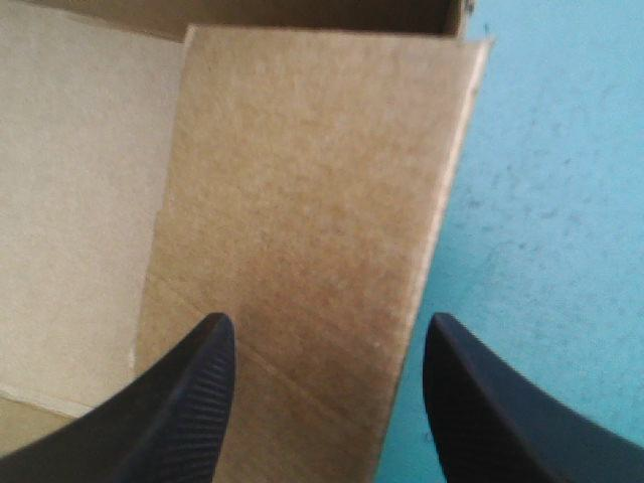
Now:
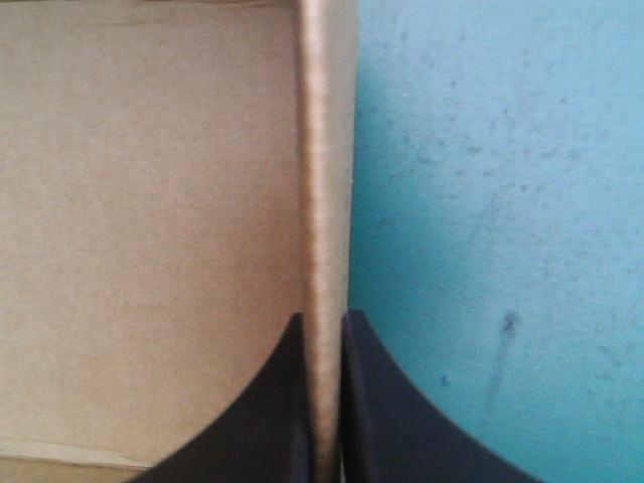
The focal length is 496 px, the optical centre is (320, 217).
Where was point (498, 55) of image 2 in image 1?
[506, 111]
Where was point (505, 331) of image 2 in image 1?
hidden
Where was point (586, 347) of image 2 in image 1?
hidden
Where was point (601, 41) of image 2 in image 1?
[610, 106]
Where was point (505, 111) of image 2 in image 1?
[509, 167]
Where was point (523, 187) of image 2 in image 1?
[521, 246]
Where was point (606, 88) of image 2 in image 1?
[611, 153]
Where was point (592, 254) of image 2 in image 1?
[585, 318]
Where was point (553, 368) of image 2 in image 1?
hidden
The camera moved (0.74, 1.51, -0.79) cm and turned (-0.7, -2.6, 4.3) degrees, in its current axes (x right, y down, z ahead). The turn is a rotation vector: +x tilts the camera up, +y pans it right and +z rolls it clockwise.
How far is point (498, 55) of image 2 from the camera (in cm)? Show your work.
In image 1: (506, 111)
Lens distortion: small
Without the rotation = (506, 111) rotated by (0.7, 2.6, -4.3) degrees = (524, 88)
Disparity in y = 88 − 55 = 33 px
Pixels from centre = 88 − 217 = -129 px
Depth = (focal length × move down − pixels from centre × move ahead) / disparity = (496 × 1.51 − (-129) × (-0.79)) / 33 = (748.96 − 101.91) / 33 = 647.05 / 33 = 19.6 cm
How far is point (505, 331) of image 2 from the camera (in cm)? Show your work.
In image 1: hidden, so can't triangulate
Estimated depth ≈ 21.6 cm
